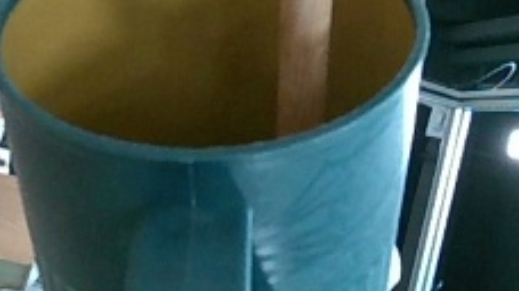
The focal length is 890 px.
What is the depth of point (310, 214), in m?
0.14
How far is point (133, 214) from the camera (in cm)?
13.2
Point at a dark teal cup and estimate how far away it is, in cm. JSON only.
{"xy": [187, 228], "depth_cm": 12.7}
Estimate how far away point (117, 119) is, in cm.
18.6
